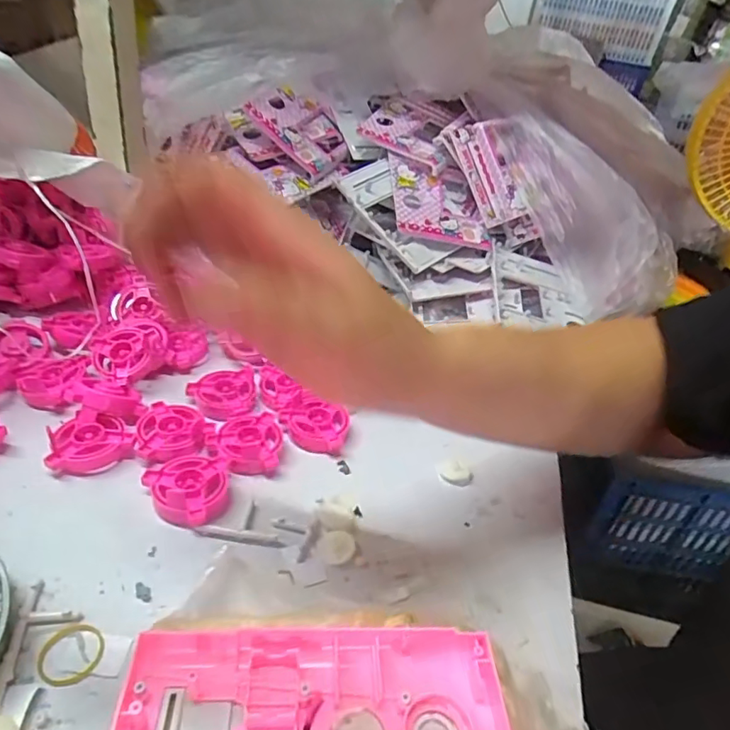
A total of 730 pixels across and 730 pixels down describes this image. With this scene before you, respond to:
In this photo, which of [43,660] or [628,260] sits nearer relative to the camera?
[43,660]

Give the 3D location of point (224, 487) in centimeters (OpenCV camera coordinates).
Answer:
(-9.4, 8.2, 35.6)

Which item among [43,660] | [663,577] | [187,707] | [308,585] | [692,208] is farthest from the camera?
[663,577]

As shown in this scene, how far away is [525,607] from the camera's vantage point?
0.32 metres

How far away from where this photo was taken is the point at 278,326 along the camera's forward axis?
17.9 cm

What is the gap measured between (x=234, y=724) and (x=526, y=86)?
717 millimetres

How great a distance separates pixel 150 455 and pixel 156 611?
11.2 cm

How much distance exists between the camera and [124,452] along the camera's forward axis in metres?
0.38

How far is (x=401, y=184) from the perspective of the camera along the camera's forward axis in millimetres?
588

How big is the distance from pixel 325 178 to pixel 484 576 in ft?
1.49

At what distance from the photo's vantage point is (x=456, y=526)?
36.7 cm

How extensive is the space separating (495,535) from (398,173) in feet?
1.32

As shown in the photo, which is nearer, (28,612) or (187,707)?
(187,707)

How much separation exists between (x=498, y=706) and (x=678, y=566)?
0.88 meters

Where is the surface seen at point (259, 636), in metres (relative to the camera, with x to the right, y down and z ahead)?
(-0.049, 0.126, 0.248)

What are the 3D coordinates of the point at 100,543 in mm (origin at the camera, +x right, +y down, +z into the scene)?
(-161, 108, 325)

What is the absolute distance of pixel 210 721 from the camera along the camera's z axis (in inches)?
8.92

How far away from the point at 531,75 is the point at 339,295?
0.63 meters

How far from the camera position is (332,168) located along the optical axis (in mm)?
618

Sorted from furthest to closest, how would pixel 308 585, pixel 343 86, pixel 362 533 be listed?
1. pixel 343 86
2. pixel 362 533
3. pixel 308 585

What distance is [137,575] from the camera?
0.31 meters

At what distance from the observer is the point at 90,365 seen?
438mm

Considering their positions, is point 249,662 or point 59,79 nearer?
point 249,662
